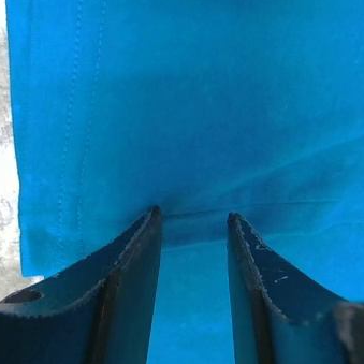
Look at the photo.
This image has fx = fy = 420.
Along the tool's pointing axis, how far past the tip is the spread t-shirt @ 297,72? 4 cm.
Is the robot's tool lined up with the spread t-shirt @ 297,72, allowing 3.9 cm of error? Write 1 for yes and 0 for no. 0
